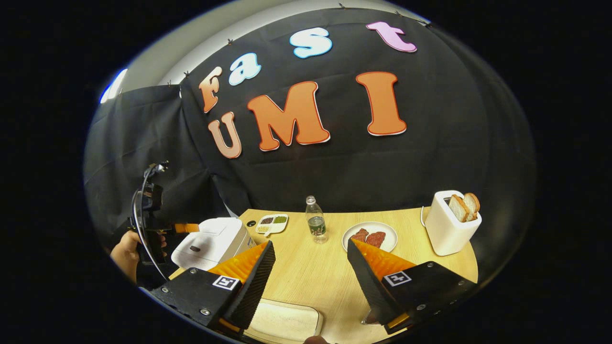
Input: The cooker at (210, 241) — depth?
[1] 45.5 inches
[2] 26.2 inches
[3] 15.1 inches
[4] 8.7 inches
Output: [3] 15.1 inches
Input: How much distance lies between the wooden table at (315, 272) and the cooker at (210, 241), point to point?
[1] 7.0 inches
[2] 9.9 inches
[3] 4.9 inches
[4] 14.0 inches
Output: [4] 14.0 inches
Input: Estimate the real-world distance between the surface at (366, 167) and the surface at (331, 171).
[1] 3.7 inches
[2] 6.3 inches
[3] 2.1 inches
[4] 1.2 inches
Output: [2] 6.3 inches
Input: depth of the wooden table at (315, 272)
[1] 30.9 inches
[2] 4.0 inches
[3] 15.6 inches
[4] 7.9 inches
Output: [3] 15.6 inches
